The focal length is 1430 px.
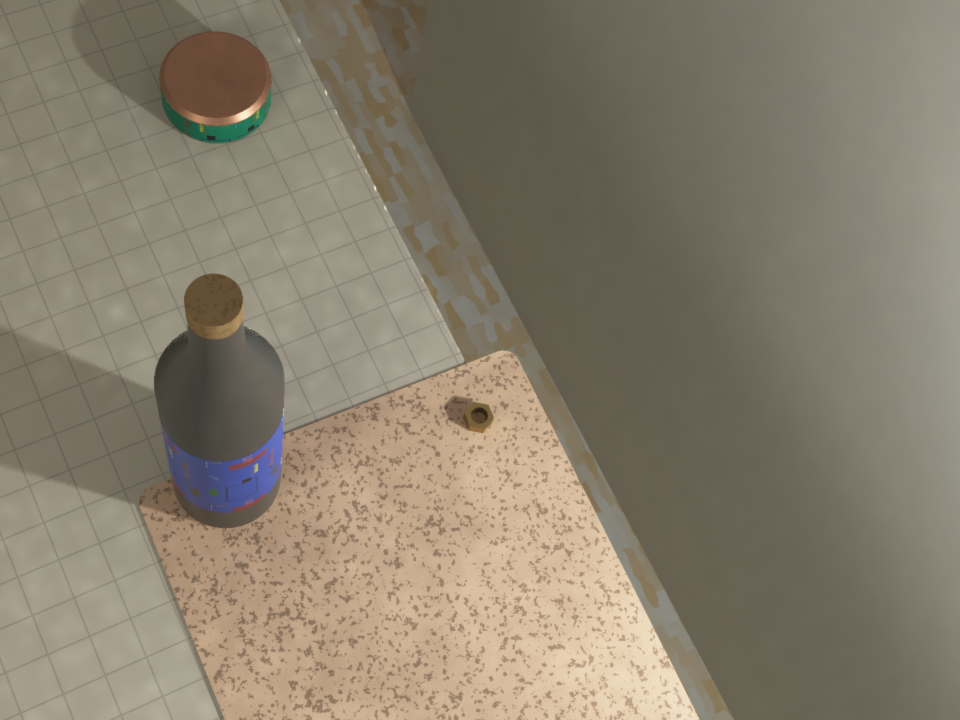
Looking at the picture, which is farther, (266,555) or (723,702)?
(723,702)

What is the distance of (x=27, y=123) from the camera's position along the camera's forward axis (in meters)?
1.095

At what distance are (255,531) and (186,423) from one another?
198 millimetres

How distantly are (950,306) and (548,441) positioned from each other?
0.333 m

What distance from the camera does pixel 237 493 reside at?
92.5 cm

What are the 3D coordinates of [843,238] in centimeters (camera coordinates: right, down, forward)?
(30.7, -10.3, 120.4)

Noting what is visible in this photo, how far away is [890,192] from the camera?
1.119 metres

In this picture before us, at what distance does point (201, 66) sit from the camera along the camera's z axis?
1.096 metres

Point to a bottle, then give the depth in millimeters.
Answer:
[221,409], 808 millimeters

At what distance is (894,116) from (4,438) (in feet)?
2.277

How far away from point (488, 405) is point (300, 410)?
0.450 ft

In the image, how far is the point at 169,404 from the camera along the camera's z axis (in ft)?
2.689

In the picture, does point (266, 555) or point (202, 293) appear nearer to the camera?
point (202, 293)

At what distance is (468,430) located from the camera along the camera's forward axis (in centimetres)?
104.8

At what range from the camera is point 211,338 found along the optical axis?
2.440ft

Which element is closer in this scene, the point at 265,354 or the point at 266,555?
the point at 265,354

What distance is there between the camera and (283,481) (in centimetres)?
101.5

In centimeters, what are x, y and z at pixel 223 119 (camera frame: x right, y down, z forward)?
(-19.5, -18.2, 108.2)
